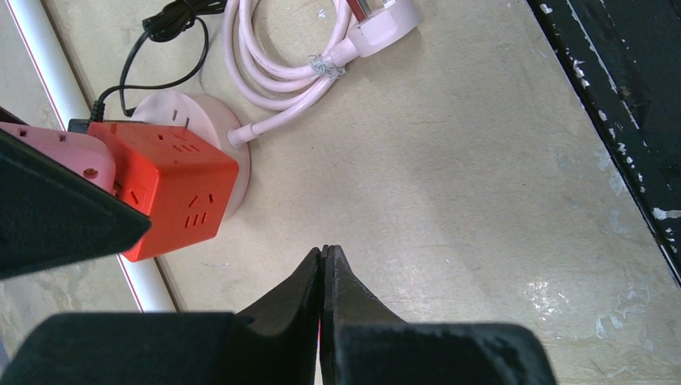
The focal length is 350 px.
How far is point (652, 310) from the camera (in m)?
0.164
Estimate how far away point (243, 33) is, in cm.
23.0
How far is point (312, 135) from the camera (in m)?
0.228
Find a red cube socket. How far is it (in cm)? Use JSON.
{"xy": [176, 174], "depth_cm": 17.4}
